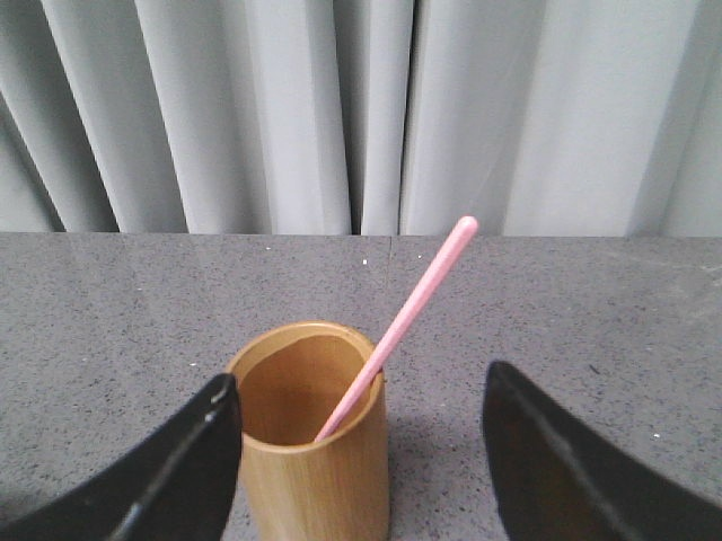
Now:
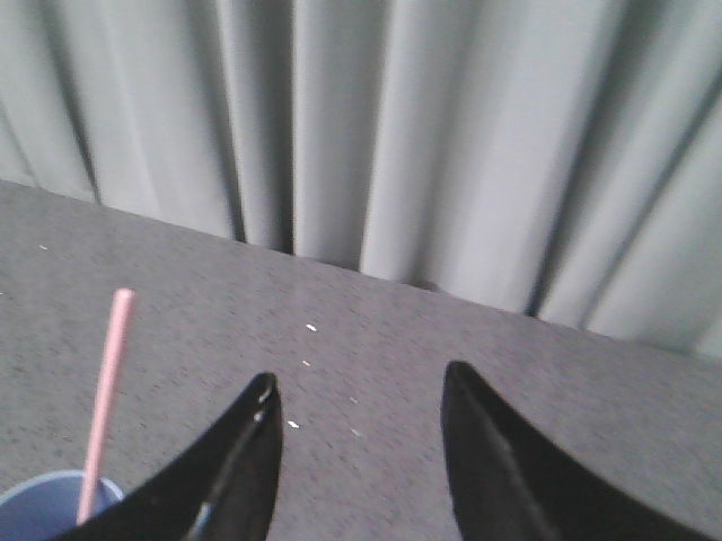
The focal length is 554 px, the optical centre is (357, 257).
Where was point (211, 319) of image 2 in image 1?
[29, 303]
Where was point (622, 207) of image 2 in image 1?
[387, 109]
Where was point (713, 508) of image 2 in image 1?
[506, 341]
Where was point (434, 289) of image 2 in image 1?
[264, 234]
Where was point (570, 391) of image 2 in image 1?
[384, 283]
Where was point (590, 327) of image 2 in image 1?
[402, 232]
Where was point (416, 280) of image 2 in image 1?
[245, 229]
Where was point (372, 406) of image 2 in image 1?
[201, 337]
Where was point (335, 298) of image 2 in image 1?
[161, 258]
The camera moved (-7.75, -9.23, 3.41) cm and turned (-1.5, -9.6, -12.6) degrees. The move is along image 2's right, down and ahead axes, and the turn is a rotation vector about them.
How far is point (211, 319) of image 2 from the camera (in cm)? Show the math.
Match in image 1: (29, 303)
Lens distortion: small
With the camera's turn undone = (29, 303) rotated by (1.5, 9.6, 12.6) degrees = (143, 228)
Shift in y = 228 − 319 = -91 px
Pixels from centre = 228 − 257 = -29 px
Depth = (focal length × move down − pixels from centre × move ahead) ÷ shift = (554 × (-9.23) − (-29) × 3.41) ÷ (-91) = (-5113.42 − (-98.89)) ÷ (-91) = -5014.53 ÷ (-91) = 55.1 cm
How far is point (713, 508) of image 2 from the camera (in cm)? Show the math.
Match in image 1: (506, 341)
Lens distortion: small
With the camera's turn undone = (506, 341) rotated by (1.5, 9.6, 12.6) degrees = (587, 373)
Shift in y = 373 − 508 = -135 px
Pixels from centre = 373 − 257 = 116 px
Depth = (focal length × move down − pixels from centre × move ahead) ÷ shift = (554 × (-9.23) − 116 × 3.41) ÷ (-135) = (-5113.42 − 395.56) ÷ (-135) = -5508.98 ÷ (-135) = 40.8 cm
